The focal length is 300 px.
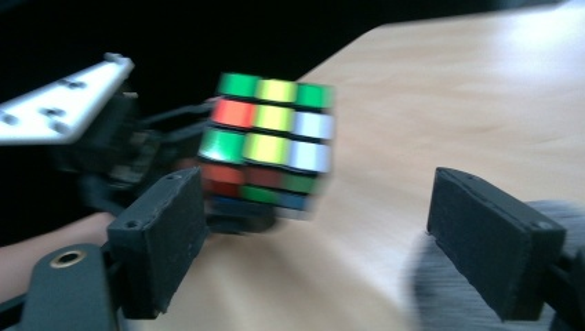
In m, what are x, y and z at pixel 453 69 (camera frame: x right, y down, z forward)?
(0.200, -0.119, 0.370)

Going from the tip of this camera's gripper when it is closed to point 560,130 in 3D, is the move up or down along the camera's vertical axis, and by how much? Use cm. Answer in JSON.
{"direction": "up", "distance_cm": 3.4}

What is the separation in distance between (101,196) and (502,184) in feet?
0.903

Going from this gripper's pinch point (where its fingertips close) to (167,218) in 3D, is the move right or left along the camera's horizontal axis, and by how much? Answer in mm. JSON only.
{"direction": "left", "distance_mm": 39}

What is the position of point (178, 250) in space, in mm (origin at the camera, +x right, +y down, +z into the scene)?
(-29, 22, 78)

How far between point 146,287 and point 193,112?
0.565ft

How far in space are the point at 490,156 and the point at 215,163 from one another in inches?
8.79

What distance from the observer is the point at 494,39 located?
0.383m

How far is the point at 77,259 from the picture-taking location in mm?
61

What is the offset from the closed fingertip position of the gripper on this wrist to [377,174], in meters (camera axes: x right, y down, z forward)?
(0.073, 0.002, 0.174)

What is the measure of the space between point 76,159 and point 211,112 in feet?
0.296

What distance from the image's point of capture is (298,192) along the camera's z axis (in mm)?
148

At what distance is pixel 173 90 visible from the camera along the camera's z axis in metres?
0.863

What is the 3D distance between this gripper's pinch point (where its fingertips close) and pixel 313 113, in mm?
51

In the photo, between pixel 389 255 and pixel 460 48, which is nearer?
pixel 389 255

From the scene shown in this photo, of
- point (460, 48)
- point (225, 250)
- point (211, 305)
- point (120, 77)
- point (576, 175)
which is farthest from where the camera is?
point (460, 48)

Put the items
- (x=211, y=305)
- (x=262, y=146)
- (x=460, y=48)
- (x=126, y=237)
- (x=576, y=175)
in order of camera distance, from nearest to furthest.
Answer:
(x=126, y=237) < (x=262, y=146) < (x=576, y=175) < (x=211, y=305) < (x=460, y=48)

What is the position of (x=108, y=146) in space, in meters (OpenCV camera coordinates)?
(-0.103, -0.010, 0.168)

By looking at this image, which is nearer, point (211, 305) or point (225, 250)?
point (211, 305)

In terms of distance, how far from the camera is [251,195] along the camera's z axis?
153 mm

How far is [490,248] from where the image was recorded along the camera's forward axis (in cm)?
7.2

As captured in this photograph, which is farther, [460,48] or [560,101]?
[460,48]

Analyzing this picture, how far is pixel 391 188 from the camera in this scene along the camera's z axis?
0.266 meters

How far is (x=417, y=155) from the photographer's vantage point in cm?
28.3

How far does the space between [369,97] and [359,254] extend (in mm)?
249

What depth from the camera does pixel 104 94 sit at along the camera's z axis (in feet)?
0.535

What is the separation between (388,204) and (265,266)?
11.8 centimetres
